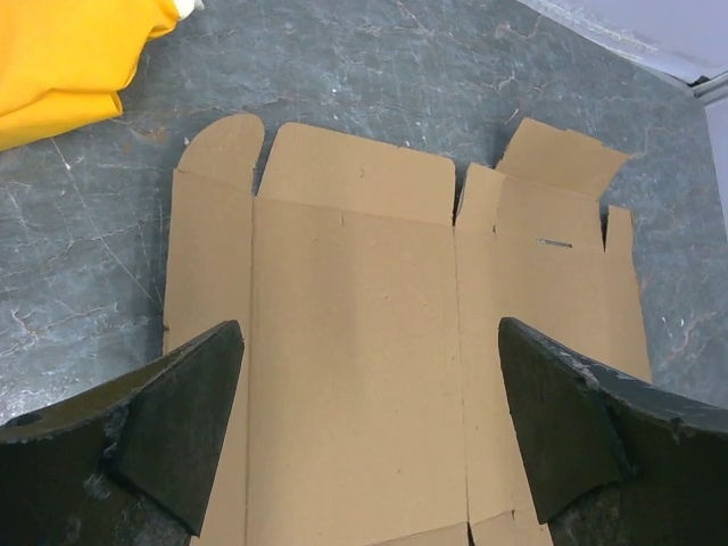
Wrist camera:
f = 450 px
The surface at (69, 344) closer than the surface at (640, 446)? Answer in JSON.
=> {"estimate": false}
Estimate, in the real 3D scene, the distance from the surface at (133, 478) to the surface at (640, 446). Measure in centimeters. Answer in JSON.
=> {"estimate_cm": 8.8}
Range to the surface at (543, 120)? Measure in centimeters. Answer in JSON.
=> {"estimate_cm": 51.4}
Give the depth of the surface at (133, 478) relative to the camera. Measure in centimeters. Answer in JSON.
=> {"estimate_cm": 8.2}
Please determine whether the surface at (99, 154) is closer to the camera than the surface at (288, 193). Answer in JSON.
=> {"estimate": true}
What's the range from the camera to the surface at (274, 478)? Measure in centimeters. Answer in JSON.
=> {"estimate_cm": 29.5}
